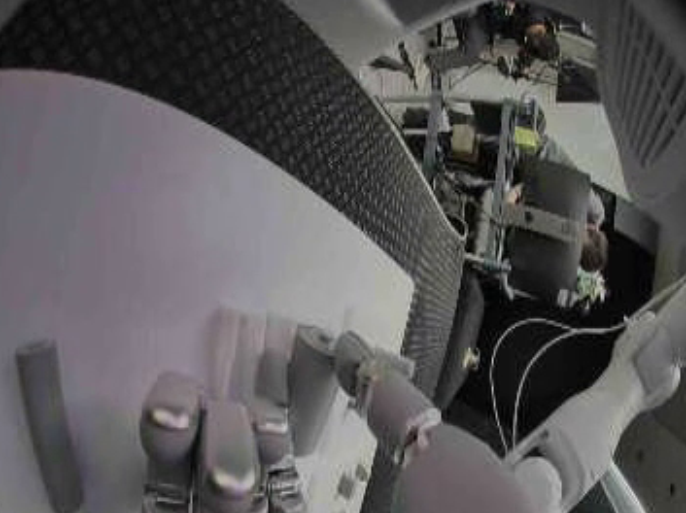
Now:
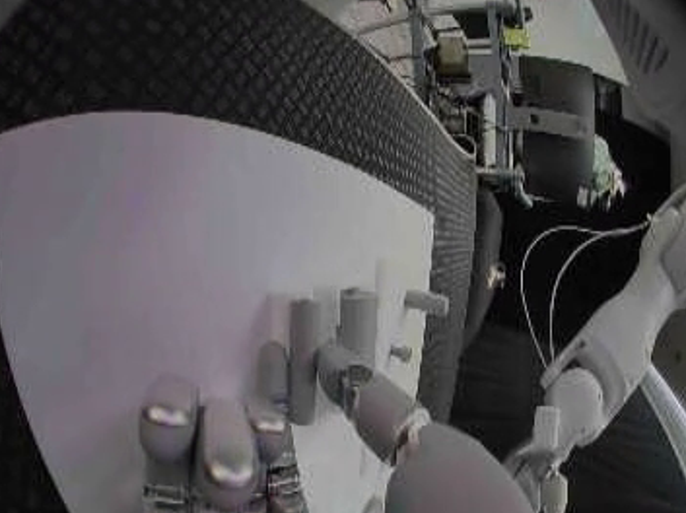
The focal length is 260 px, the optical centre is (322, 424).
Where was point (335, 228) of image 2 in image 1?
[307, 265]
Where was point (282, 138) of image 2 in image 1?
[267, 159]
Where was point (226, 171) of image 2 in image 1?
[203, 174]
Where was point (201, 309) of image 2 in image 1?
[149, 305]
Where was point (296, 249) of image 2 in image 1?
[262, 274]
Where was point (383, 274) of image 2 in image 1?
[353, 326]
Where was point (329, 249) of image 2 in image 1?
[297, 284]
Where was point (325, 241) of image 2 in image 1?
[295, 275]
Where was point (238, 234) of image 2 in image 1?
[202, 240]
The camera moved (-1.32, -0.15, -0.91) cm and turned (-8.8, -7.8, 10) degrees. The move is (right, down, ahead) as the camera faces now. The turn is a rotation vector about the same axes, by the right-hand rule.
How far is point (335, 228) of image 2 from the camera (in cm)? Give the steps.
In image 1: (307, 265)
Lens distortion: too large to triangulate
Depth ≈ 14.8 cm
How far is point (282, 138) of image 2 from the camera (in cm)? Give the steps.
In image 1: (267, 159)
Lens distortion: too large to triangulate
Depth ≈ 10.2 cm
